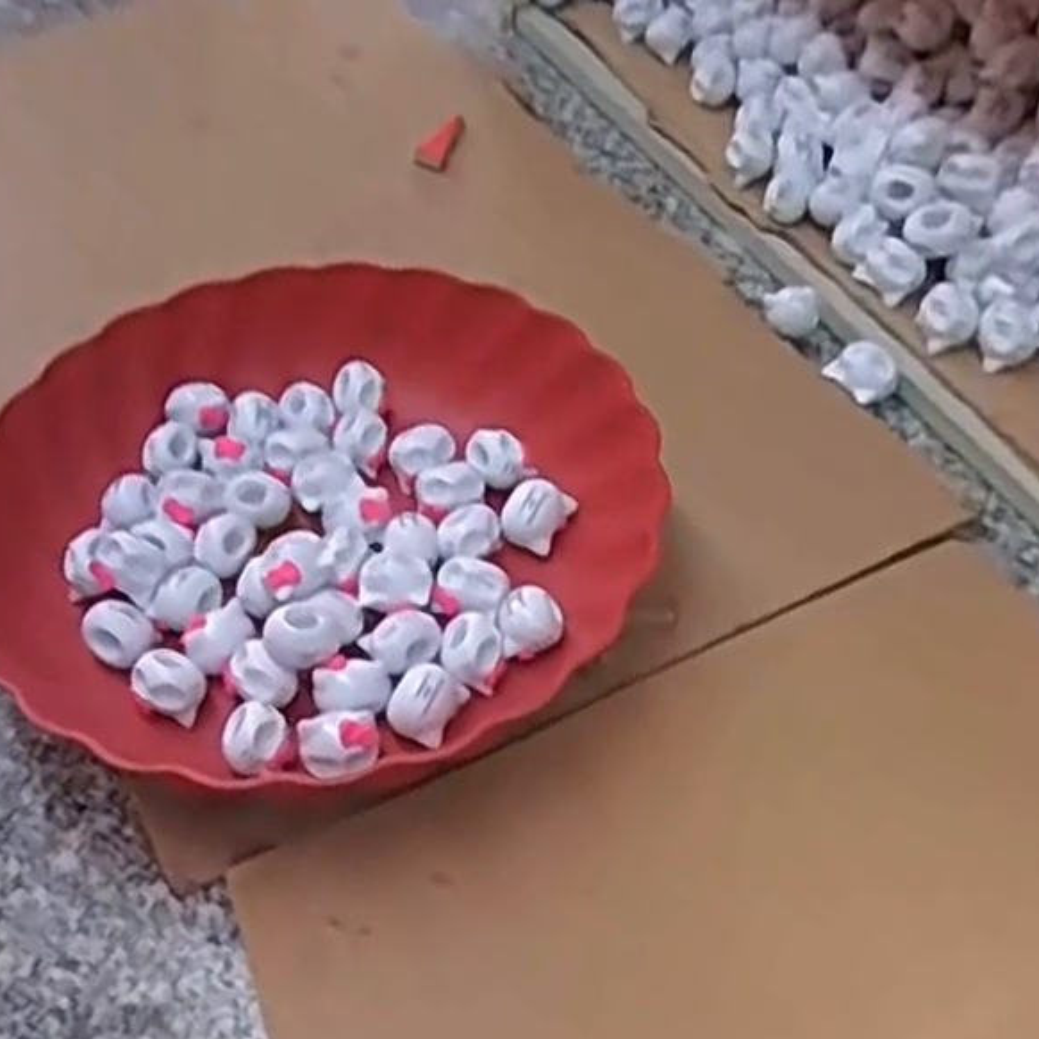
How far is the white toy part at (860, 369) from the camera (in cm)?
49.8
